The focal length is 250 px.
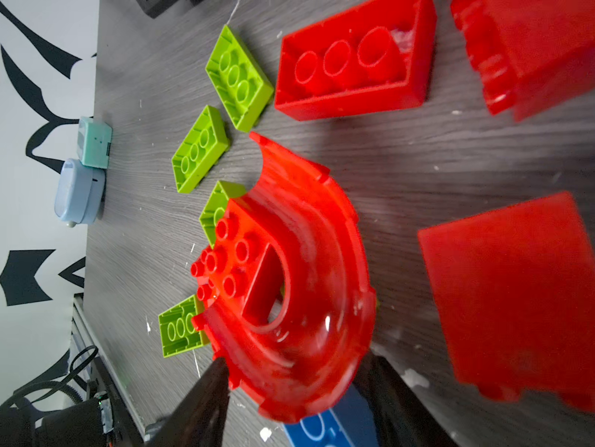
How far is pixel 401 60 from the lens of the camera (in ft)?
0.302

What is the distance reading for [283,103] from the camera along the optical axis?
0.122 m

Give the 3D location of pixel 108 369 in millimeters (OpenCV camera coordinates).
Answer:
(-272, 197, 363)

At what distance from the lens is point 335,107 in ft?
0.359

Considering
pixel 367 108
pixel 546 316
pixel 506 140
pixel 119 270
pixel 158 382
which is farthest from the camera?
pixel 119 270

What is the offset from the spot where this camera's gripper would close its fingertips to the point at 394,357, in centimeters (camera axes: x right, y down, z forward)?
(4.1, 0.2, 1.0)

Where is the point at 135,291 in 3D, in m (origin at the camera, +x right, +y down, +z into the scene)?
(-0.194, 0.076, 0.304)

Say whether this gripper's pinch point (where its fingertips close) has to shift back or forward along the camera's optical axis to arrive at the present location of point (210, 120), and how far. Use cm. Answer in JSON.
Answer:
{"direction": "forward", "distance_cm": 8.3}

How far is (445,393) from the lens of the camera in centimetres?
9.2

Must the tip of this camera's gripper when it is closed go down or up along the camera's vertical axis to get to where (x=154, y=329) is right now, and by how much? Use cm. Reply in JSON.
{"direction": "down", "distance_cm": 5.3}

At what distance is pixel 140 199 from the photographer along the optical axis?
299 millimetres

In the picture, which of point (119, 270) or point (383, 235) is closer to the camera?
point (383, 235)

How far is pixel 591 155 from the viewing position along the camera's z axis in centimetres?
7.1

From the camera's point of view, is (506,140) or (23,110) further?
(23,110)

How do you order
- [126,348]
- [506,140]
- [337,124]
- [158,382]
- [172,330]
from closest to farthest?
1. [506,140]
2. [337,124]
3. [172,330]
4. [158,382]
5. [126,348]

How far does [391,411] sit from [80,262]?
2.212 feet

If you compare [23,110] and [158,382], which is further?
[23,110]

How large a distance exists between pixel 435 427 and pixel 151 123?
1.093 feet

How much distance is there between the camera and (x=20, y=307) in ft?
1.589

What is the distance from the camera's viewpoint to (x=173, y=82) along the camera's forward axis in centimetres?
24.9

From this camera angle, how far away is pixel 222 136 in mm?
176

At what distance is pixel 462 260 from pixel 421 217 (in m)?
0.039

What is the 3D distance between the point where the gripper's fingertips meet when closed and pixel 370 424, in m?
0.039

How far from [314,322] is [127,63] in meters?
0.422

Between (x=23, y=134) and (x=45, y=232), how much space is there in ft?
0.560

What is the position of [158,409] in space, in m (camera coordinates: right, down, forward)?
(-0.140, 0.177, 0.254)

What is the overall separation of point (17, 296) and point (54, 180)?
0.710ft
